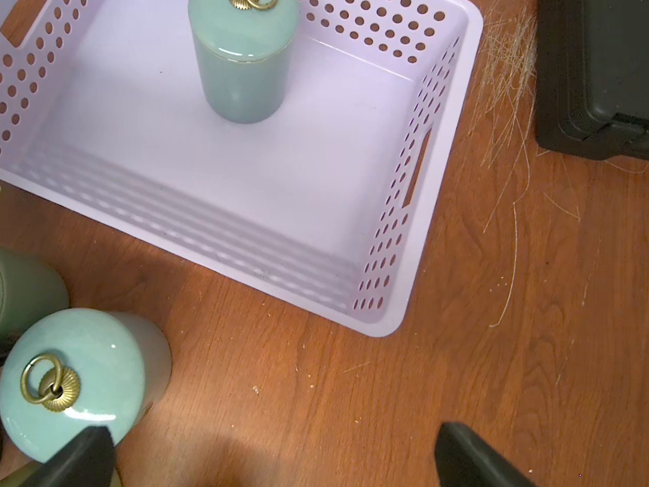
Prompt: Tell me the sideways offset of the basket at pixel (294, 201) relative to the end effector.
Response: 0.5 in to the right

Prompt: Tell me the sideways offset of the teal tea canister at pixel (243, 7) relative to the end effector.
Response: 1.0 in to the left

Prompt: Tell me the up/down offset of the teal tea canister at pixel (243, 7) relative to the end effector's line of sight in the wrist image.
Response: 4.7 in up

Prompt: How far should I advance the hand so its fingertips are level with the basket at pixel (294, 201)?
Response: 9.2 in

